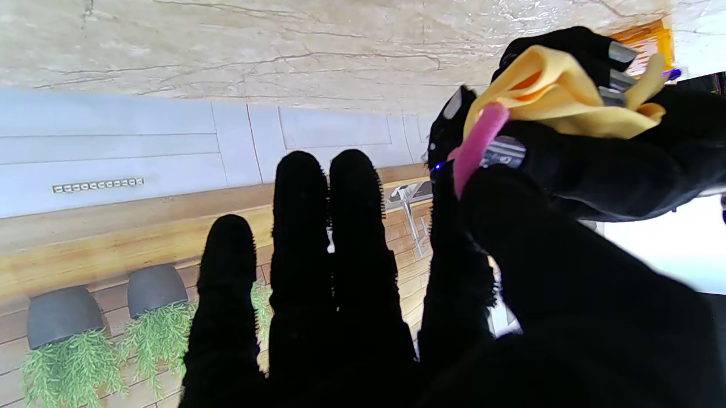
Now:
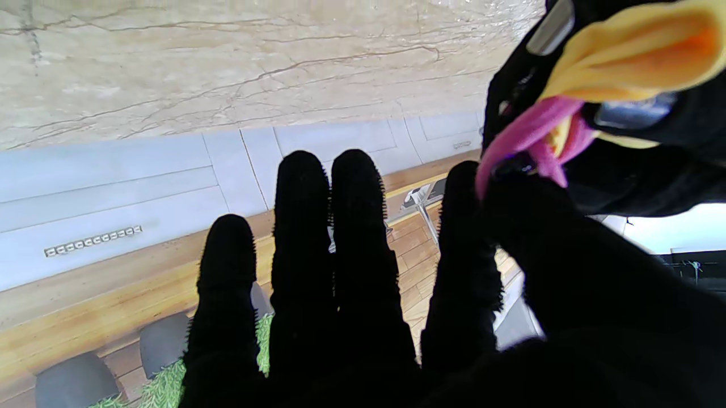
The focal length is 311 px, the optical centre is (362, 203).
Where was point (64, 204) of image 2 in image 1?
[75, 147]
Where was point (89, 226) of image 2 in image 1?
[95, 171]
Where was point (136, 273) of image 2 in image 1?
[133, 221]
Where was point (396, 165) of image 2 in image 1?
[389, 161]
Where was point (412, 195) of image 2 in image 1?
[398, 191]
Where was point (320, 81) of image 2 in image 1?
[329, 71]
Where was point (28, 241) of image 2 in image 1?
[38, 175]
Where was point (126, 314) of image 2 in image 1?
[119, 257]
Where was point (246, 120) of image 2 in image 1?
[255, 96]
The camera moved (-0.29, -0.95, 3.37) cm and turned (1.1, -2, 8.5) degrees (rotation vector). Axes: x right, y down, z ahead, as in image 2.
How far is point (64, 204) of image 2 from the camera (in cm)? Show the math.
Match in image 1: (75, 147)
Lens distortion: small
With the camera's turn undone = (75, 147) rotated by (-1.1, 2, -8.5) degrees = (91, 196)
Disparity in x = 91 - 64 = 27 px
Pixels from centre = 91 - 362 = -271 px
Depth = (focal length · move right - pixels from centre · move ahead) / disparity = (311 · (-0.29) - (-271) · 3.37) / 27 = (-90.19 - (-913.27)) / 27 = 823.08 / 27 = 30.5 cm
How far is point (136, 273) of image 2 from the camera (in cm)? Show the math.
Match in image 1: (133, 221)
Lens distortion: small
With the camera's turn undone = (133, 221) rotated by (-1.1, 2, -8.5) degrees = (154, 259)
Disparity in x = 154 - 136 = 18 px
Pixels from centre = 154 - 362 = -208 px
Depth = (focal length · move right - pixels from centre · move ahead) / disparity = (311 · (-0.29) - (-208) · 3.37) / 18 = (-90.19 - (-700.96)) / 18 = 610.77 / 18 = 33.9 cm
